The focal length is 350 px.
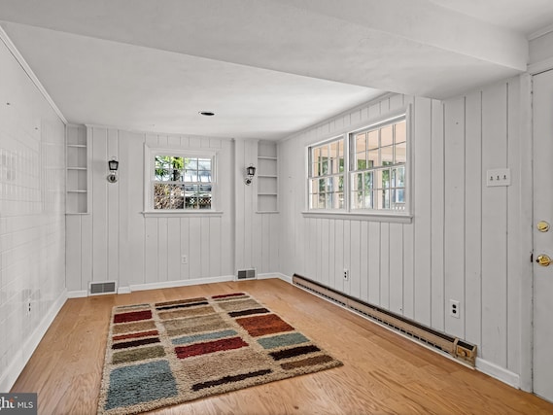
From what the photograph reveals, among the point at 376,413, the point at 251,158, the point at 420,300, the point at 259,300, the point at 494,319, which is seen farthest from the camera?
the point at 251,158

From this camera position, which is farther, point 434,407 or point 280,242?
point 280,242

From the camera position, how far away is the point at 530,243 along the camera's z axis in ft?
7.61

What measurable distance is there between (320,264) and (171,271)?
7.72 ft

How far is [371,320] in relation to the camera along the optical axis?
375cm

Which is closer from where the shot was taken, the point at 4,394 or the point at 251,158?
the point at 4,394

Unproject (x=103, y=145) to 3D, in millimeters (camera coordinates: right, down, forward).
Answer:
(-2483, -893, 5033)

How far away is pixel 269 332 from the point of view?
344 centimetres

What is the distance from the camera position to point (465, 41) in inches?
80.2

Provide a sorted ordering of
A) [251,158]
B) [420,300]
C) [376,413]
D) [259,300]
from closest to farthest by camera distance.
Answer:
[376,413], [420,300], [259,300], [251,158]

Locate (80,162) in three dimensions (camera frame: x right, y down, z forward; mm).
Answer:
(-2801, -638, 5006)

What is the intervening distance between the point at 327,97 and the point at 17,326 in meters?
3.38

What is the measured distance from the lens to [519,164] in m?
2.37

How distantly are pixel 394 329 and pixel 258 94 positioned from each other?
2.74 m

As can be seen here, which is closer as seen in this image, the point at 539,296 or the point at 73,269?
the point at 539,296

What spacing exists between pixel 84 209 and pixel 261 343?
3.39 metres

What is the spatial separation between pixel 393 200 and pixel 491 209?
3.78 ft

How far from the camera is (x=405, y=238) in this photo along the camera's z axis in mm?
3373

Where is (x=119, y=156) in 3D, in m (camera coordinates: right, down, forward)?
(-2.31, -0.74, 5.14)

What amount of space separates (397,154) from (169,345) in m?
2.88

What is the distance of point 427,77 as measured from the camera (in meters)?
2.39

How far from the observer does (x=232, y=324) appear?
12.2 ft

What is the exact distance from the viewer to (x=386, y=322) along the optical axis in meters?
3.55
